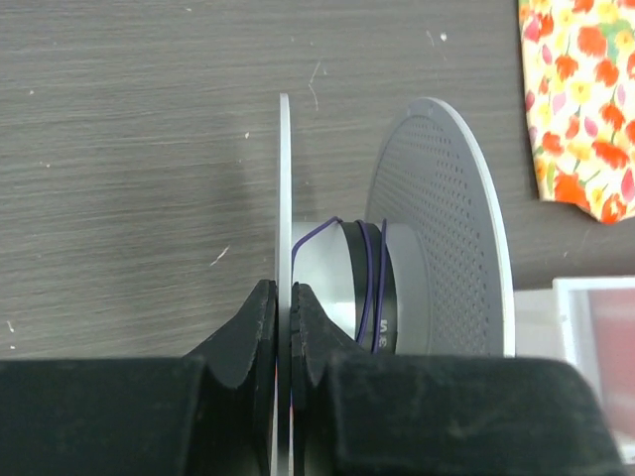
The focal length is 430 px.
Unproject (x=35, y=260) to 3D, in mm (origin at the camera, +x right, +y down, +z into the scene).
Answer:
(-248, 20, 357)

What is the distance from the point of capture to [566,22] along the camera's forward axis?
53.7 cm

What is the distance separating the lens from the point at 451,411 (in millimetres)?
32

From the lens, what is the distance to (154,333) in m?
0.37

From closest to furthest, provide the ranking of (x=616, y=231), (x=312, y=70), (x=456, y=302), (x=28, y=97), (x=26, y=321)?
(x=456, y=302), (x=26, y=321), (x=28, y=97), (x=312, y=70), (x=616, y=231)

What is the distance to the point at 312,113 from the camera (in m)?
0.45

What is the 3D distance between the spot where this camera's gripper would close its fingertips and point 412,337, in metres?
0.06

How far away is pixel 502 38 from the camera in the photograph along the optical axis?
524 mm

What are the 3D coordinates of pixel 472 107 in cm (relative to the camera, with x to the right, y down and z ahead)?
(17.5, -14.8, 49.7)

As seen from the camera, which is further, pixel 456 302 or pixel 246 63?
pixel 246 63

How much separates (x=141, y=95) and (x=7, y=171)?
0.14m

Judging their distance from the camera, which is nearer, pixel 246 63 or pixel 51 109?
pixel 51 109

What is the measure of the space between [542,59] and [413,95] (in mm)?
169

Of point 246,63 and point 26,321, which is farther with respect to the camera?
point 246,63

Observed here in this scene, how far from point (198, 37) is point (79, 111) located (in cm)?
14.0

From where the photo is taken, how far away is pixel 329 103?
45.4 cm

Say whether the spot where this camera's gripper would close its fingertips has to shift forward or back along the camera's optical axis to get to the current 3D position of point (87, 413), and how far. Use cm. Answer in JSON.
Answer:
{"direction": "back", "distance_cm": 11.9}

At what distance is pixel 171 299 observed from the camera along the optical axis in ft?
1.25

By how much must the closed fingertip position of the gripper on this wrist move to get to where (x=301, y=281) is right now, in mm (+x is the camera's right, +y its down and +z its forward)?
(6, -1, 25)

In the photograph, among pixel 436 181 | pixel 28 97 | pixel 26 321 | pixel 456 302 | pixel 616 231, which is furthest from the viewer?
pixel 616 231

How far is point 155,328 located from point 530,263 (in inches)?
15.59

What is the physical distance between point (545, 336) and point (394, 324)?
0.30 m

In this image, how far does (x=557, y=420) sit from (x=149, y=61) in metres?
0.46

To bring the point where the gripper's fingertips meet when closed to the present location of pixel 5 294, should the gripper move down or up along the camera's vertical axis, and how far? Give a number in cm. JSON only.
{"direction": "down", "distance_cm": 2.9}

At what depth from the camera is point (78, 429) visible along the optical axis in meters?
0.03

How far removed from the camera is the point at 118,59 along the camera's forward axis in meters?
0.41

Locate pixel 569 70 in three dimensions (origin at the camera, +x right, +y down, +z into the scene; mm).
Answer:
(298, -199, 528)
